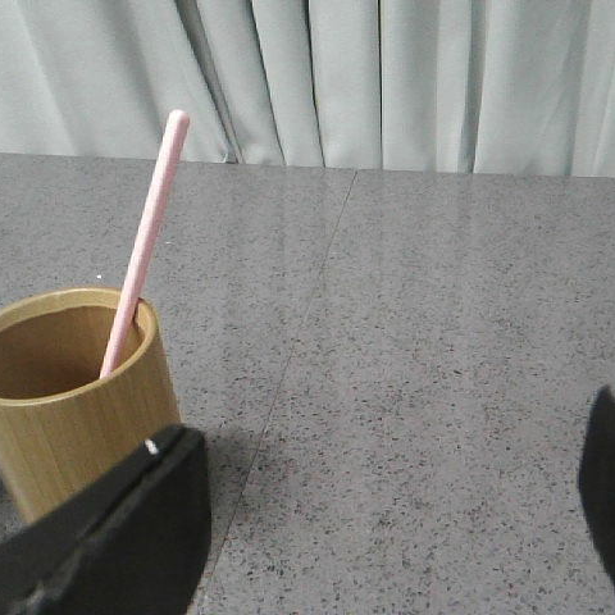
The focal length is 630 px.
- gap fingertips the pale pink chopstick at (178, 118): 20.3 cm
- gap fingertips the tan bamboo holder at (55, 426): 19.0 cm
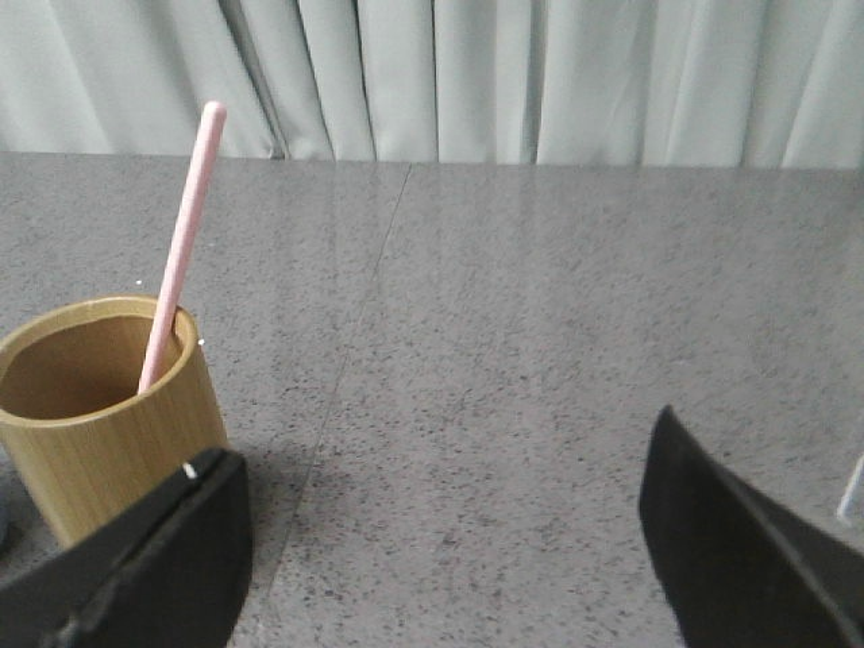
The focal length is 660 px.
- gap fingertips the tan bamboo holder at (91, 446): 18.1 cm
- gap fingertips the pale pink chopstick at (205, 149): 19.5 cm
